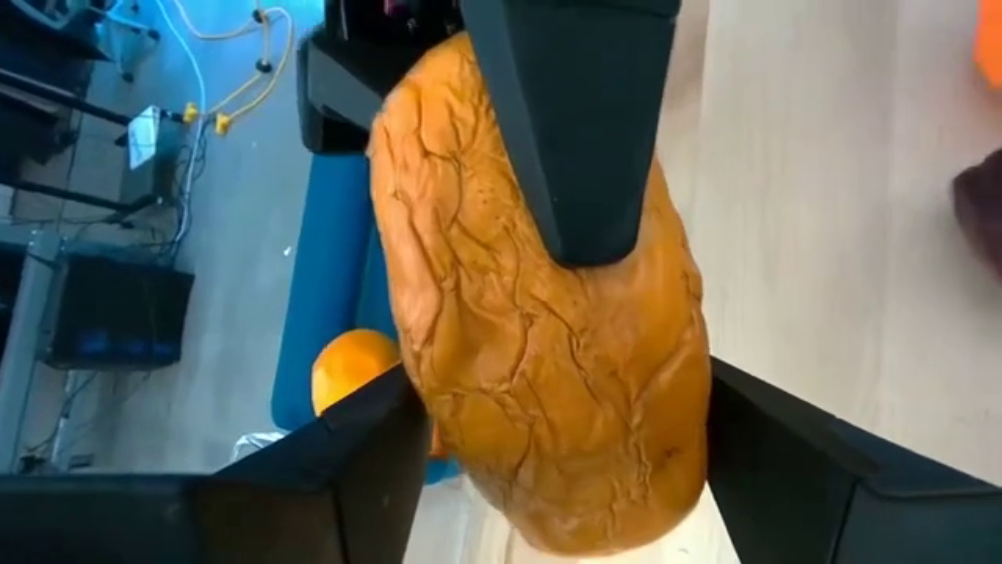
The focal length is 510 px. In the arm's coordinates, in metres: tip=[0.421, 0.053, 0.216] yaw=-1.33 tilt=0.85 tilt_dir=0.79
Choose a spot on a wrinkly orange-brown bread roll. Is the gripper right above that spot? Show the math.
Wrinkly orange-brown bread roll: at (539, 339)
Spot straight below the gripper: (553, 375)
Offset right in the picture ≈ 0.016 m, ignoring height (the point only appears left of the landing spot because of the viewpoint)
Offset up in the picture ≈ -0.002 m
Picture right, in the arm's axes = (cos(yaw), sin(yaw)) = (cos(-1.33), sin(-1.33)) = (0.238, -0.971)
Picture up, in the arm's axes = (-sin(yaw), cos(yaw)) = (0.971, 0.238)
Move = offset right * picture right + offset up * picture up = 0.016 * (0.238, -0.971) + (-0.002) * (0.971, 0.238) = (0.002, -0.016) m
Goal = tip + move = (0.421, 0.053) + (0.002, -0.016) = (0.423, 0.037) m
Length of the move = sqrt(0.002^2 + (-0.016)^2) = 0.016 m
Lined up (within 0.02 m)? 0.016 < 0.02, so yes
